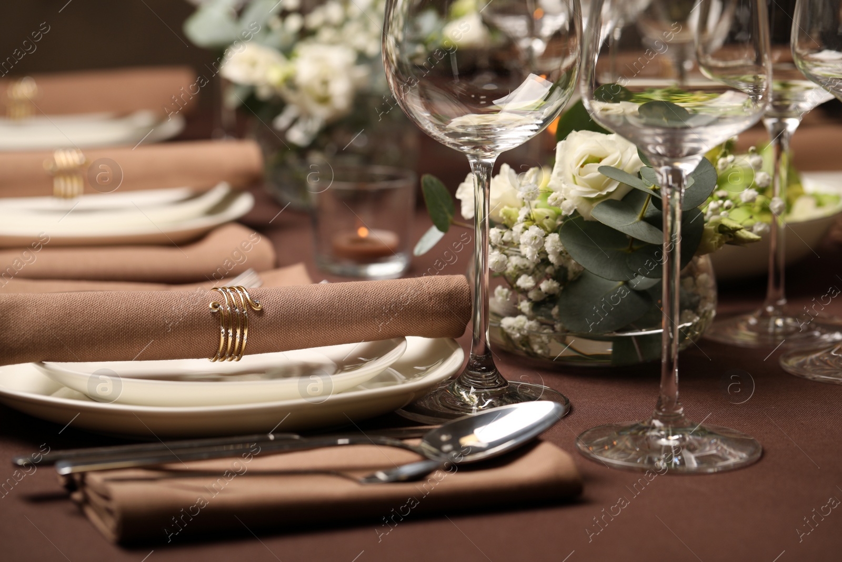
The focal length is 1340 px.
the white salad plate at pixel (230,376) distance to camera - 62.4 cm
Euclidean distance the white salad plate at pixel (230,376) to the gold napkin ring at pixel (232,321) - 3.4 cm
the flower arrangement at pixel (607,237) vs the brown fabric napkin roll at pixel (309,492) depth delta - 14.8 cm
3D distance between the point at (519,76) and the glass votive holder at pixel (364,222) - 32.9 cm
